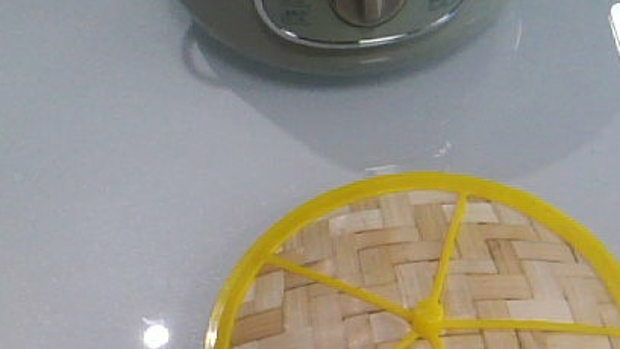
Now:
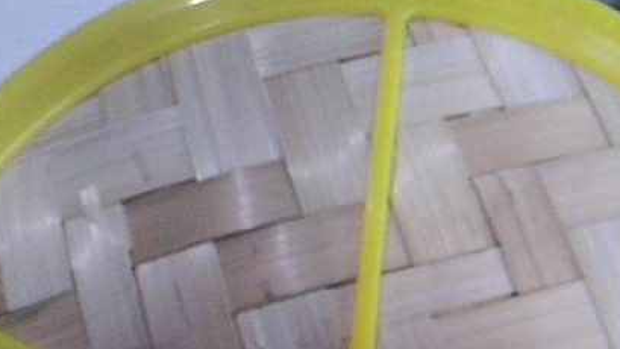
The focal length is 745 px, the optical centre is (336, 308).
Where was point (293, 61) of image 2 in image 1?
out of view
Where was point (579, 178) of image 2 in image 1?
out of view
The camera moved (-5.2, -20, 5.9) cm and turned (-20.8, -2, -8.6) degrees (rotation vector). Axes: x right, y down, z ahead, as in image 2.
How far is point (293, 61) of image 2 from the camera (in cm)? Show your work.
Match in image 1: out of view, so can't triangulate
Depth by eye ≈ 15.7 cm
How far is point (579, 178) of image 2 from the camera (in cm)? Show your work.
Match in image 1: out of view, so can't triangulate
Depth by eye ≈ 15.2 cm
